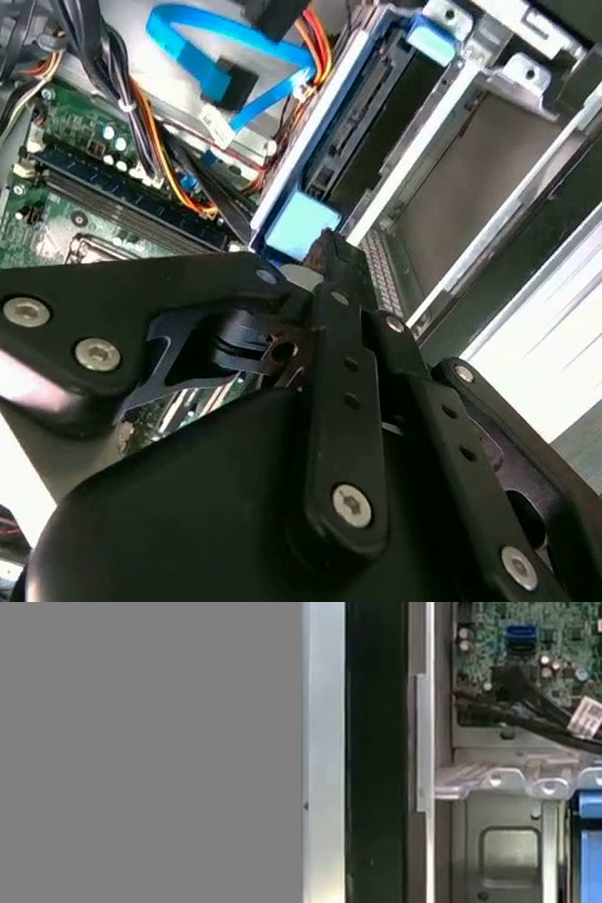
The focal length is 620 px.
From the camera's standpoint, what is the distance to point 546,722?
286 millimetres

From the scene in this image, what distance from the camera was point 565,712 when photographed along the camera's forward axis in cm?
27.9

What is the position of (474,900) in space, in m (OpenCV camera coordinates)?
(0.014, 0.087, 0.372)

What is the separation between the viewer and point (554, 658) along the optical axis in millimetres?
333

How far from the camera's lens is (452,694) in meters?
0.36

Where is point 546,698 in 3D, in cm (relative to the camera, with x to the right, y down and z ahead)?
(4.4, -2.5, 28.4)

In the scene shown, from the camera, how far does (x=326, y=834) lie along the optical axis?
393mm

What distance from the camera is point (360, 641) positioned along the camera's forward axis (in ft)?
0.66

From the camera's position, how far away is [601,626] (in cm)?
31.7

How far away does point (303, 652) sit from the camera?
39.0 cm

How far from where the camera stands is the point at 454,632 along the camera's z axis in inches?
13.32

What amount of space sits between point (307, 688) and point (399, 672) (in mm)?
204

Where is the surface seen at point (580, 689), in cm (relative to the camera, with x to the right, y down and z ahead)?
(7.2, -3.5, 33.7)

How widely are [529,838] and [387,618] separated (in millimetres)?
201

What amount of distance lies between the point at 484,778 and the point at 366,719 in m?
0.04

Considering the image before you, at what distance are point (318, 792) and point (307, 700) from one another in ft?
0.18

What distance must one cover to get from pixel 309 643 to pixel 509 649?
0.413 ft
